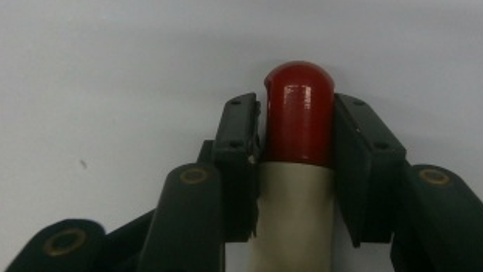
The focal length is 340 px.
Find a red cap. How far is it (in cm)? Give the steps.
Pixel: (298, 83)
Opposite edges: (297, 163), (300, 63)
Span in pixels = √((300 - 297)² + (163 - 63)²) = 100 px
Physical span ≈ 2.5 cm
Distance from the camera = focal length × physical span / span in pixels = 340 × 2.5 / 100 = 8.5 cm
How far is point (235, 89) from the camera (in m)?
0.119
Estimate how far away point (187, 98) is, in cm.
11.9
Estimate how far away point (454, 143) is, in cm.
11.0
